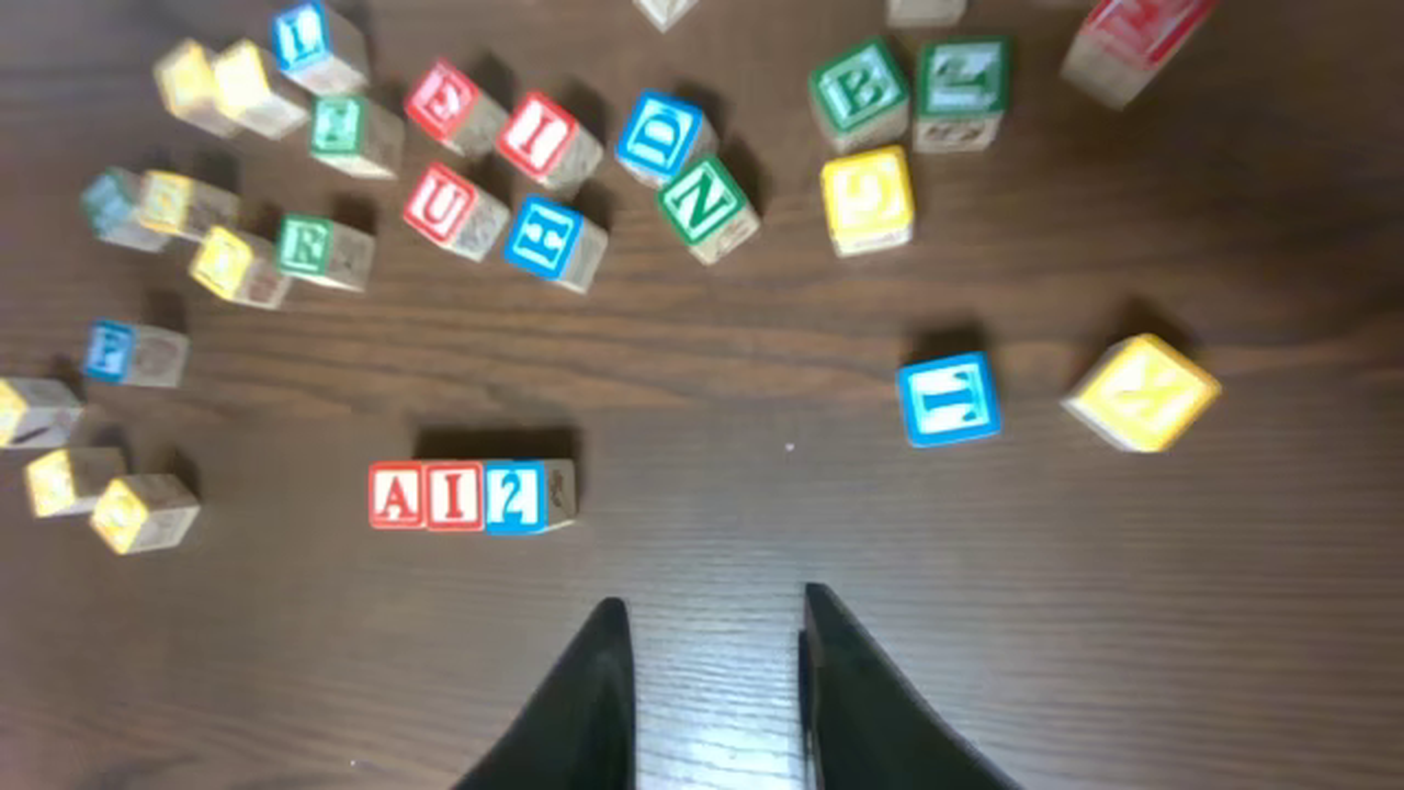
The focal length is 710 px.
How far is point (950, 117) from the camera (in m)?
0.264
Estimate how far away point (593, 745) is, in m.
0.066
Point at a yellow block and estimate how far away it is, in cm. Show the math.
Location: (869, 205)
Edges: (824, 203), (908, 185)
Apparent size = sqrt((908 - 824)^2 + (203 - 185)^2) = 86 px
Physical size ≈ 3.1 cm
Depth = focal length * physical size / apparent size = 710 * 3.1 / 86 = 25.6 cm
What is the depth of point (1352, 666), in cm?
24.5
